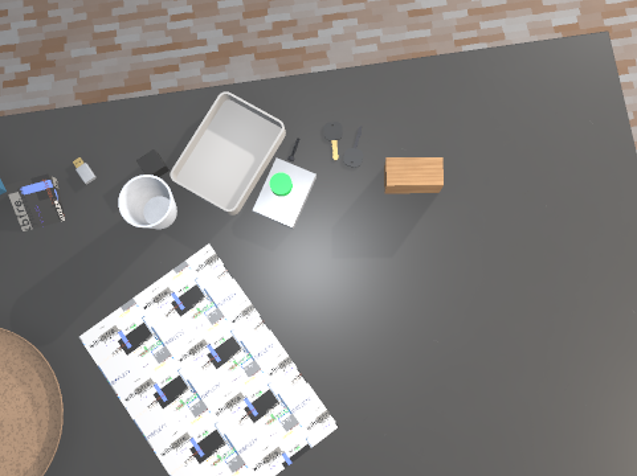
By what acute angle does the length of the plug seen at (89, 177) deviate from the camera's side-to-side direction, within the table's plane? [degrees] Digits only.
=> 54
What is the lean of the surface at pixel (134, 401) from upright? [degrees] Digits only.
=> 90
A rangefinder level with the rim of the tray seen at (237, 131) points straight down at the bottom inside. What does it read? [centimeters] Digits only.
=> 2.6
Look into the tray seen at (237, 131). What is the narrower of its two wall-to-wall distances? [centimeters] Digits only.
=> 9.7
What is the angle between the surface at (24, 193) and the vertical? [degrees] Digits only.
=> 61
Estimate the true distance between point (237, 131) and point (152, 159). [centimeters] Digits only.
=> 12.2
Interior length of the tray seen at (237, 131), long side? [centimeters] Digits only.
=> 13.8
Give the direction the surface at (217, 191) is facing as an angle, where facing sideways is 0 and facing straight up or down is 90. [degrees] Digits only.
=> 90
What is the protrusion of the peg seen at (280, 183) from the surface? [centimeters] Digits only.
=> 1.6
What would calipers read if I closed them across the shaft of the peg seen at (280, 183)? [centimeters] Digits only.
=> 3.0
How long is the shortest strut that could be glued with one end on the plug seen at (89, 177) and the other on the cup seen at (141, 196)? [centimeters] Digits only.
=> 7.6
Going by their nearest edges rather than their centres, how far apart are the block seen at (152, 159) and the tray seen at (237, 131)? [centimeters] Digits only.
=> 1.1
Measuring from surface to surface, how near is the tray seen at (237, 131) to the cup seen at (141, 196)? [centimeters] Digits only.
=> 1.6
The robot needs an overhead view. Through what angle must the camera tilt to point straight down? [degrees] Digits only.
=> 8
